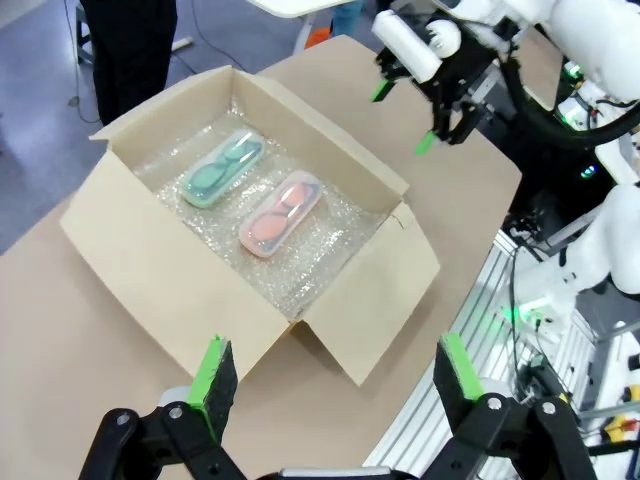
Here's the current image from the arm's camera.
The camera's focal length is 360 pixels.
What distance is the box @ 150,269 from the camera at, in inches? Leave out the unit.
16.0
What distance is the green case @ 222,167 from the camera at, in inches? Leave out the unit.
21.0
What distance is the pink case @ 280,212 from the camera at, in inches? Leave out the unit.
21.8
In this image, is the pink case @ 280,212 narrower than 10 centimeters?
yes
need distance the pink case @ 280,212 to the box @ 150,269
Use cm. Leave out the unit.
22.1
